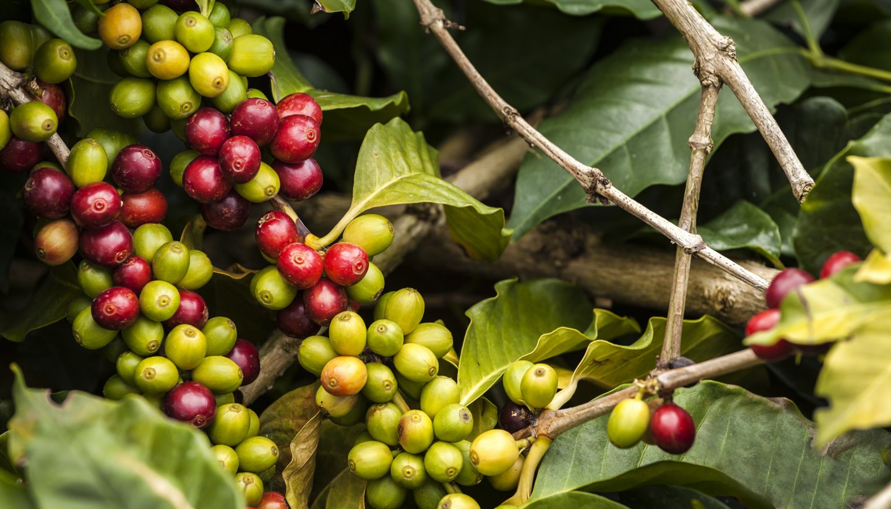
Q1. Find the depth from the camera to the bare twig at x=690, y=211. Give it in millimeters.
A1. Estimated at 340 mm.

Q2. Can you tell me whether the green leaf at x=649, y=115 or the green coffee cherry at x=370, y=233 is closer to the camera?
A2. The green coffee cherry is nearer the lens.

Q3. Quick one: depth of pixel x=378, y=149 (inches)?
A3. I'd say 13.8 in.

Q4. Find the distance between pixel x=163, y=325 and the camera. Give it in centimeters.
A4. About 31.1 cm from the camera.

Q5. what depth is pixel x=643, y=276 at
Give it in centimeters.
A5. I'd estimate 40.8 cm.

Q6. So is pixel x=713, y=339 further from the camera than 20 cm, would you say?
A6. Yes

